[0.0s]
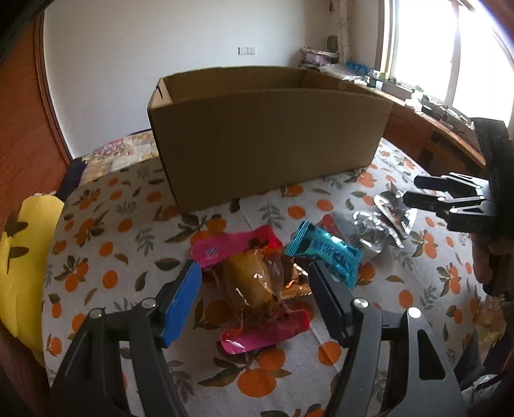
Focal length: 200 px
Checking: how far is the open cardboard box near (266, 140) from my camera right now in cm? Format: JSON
{"result_cm": 18.0}
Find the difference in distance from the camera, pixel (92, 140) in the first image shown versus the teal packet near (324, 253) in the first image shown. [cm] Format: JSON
{"result_cm": 120.3}
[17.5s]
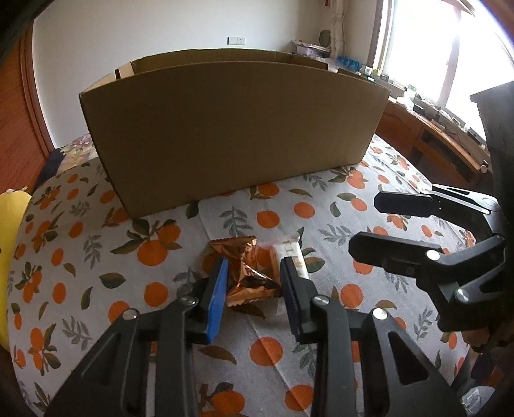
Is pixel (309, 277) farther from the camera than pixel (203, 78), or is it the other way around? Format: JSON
{"result": "pixel (309, 277)"}
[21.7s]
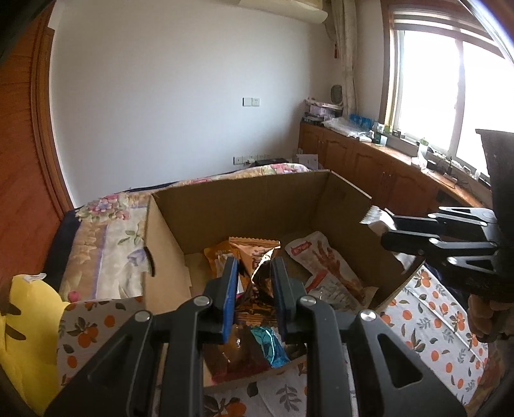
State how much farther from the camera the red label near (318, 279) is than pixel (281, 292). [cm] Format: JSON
{"result_cm": 18.3}
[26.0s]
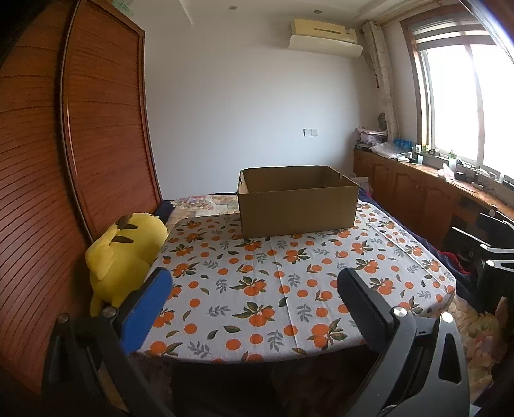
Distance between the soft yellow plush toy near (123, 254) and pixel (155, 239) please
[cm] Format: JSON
{"result_cm": 13.4}
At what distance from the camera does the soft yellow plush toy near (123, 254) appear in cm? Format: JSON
{"result_cm": 54.4}
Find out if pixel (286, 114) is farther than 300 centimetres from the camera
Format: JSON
{"result": false}
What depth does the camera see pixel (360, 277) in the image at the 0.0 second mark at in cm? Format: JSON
{"result_cm": 15.9}
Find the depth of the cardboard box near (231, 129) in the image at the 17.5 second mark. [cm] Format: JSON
{"result_cm": 13.5}
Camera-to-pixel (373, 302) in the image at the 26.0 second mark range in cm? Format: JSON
{"result_cm": 7.0}
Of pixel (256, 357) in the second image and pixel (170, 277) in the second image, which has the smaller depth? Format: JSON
{"result": "pixel (256, 357) in the second image"}
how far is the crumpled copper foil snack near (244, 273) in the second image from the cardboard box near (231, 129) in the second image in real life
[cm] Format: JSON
{"result_cm": 10.1}
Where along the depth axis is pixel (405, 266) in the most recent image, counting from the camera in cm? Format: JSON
{"result_cm": 32.9}
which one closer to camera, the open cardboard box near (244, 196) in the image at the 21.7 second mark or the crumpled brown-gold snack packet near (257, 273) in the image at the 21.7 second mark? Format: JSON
{"result": "crumpled brown-gold snack packet"}
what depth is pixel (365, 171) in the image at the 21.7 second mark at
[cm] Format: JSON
{"result_cm": 138.8}
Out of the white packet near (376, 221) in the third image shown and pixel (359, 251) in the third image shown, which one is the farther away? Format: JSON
{"result": "pixel (359, 251) in the third image shown"}
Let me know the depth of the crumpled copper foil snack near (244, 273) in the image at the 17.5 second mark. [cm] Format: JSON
{"result_cm": 11.9}
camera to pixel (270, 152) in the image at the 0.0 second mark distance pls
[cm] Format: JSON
{"result_cm": 19.2}
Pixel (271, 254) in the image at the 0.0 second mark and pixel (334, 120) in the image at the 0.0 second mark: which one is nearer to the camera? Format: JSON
{"result": "pixel (271, 254) in the image at the 0.0 second mark"}
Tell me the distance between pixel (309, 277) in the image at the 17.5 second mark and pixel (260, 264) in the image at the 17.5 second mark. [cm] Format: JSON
{"result_cm": 4.0}
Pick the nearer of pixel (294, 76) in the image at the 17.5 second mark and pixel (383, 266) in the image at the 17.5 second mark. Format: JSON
{"result": "pixel (383, 266) in the image at the 17.5 second mark"}
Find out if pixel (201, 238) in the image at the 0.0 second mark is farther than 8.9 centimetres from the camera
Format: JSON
{"result": true}
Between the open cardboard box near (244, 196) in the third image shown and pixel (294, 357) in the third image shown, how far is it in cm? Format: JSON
{"result_cm": 23.4}
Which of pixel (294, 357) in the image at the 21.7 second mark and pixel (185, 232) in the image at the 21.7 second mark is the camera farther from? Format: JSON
{"result": "pixel (185, 232) in the image at the 21.7 second mark"}
